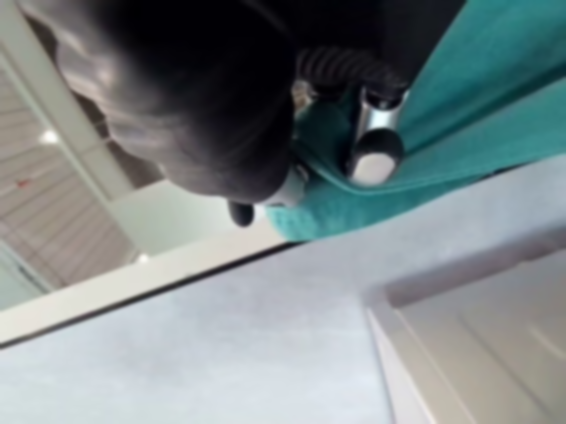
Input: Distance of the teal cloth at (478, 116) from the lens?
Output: 12.9 centimetres
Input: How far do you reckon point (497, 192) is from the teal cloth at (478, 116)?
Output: 27.5 centimetres
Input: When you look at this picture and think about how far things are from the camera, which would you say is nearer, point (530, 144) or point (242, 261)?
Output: Point (530, 144)
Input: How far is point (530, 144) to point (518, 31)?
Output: 5.4 centimetres
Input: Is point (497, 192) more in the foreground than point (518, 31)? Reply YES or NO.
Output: NO
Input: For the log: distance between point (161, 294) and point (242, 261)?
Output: 12.0 centimetres
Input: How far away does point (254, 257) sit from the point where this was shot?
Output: 35.8 centimetres
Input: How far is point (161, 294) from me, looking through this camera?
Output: 36.0 centimetres
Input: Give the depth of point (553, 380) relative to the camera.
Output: 20.9 centimetres
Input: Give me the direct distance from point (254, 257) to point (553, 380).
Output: 30.8 centimetres
